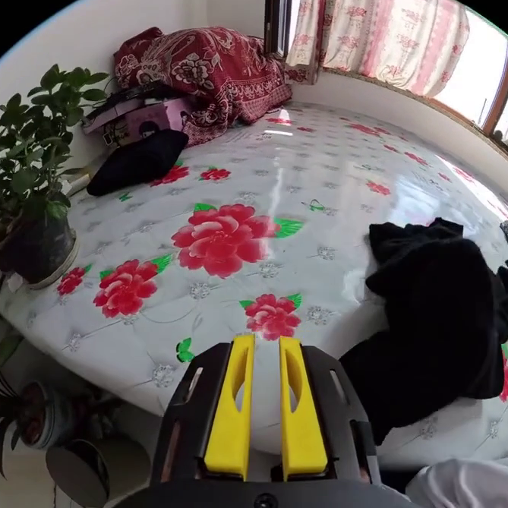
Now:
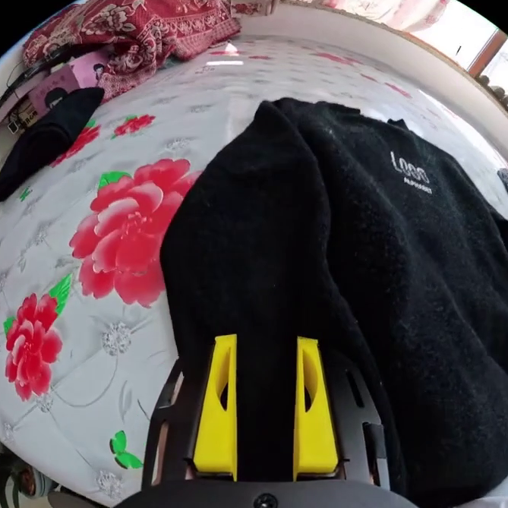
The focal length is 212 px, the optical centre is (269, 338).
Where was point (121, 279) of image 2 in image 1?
[207, 262]
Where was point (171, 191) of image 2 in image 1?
[244, 224]
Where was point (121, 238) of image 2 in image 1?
[210, 242]
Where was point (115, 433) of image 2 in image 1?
[183, 339]
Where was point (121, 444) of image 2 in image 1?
[185, 346]
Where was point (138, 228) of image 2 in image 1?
[222, 239]
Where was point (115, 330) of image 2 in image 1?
[199, 286]
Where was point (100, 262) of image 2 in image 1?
[194, 252]
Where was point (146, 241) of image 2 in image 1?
[227, 246]
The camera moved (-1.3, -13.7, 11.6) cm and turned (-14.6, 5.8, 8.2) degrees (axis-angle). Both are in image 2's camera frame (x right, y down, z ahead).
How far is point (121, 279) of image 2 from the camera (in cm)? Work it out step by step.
In image 1: (207, 262)
Lens distortion: too large to triangulate
Estimated depth ≈ 18.2 cm
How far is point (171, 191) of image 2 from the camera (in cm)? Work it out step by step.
In image 1: (244, 224)
Lens distortion: too large to triangulate
Estimated depth ≈ 20.1 cm
